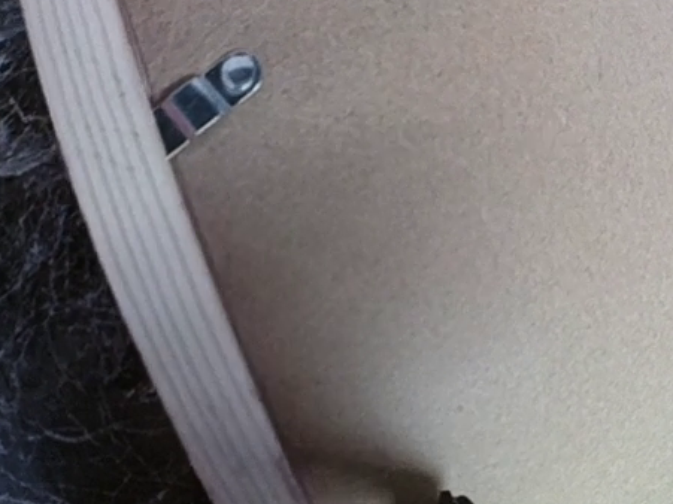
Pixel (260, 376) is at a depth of 3.6 in.
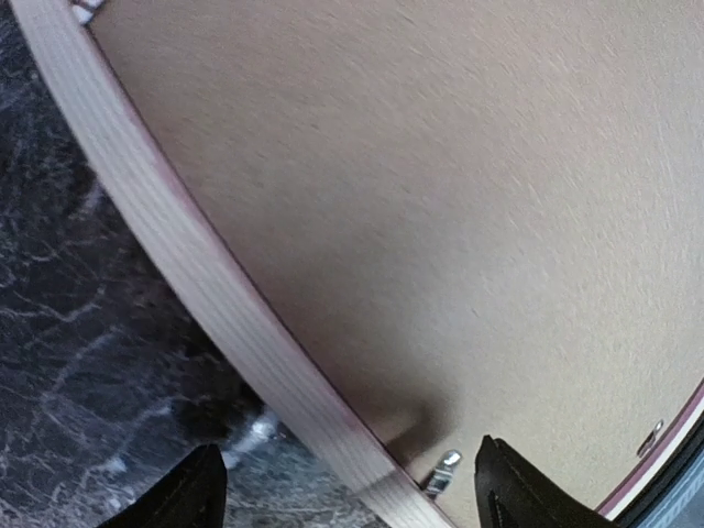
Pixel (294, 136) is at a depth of 3.4 in.
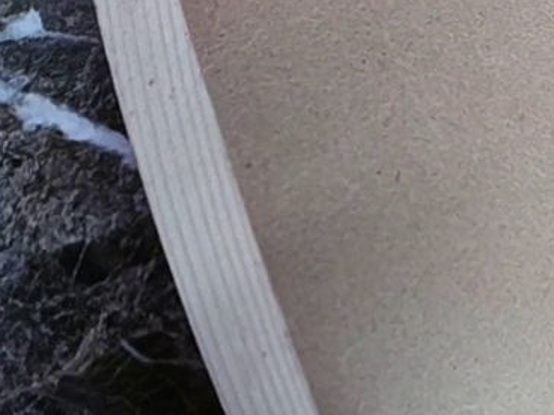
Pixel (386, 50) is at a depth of 3.9 in.
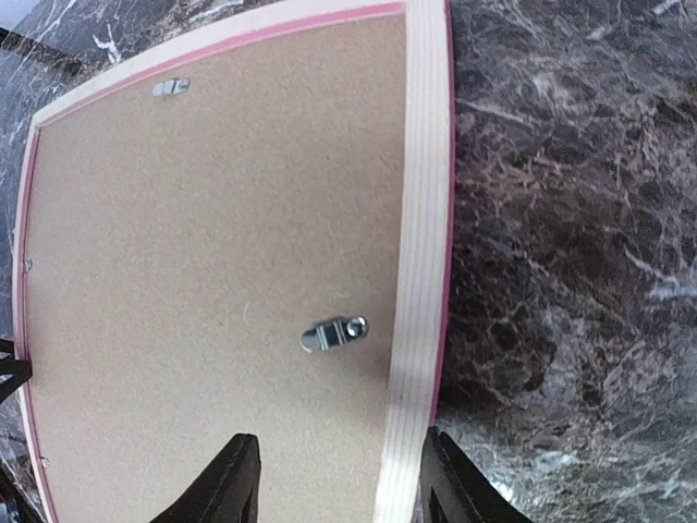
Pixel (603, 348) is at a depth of 4.1 in.
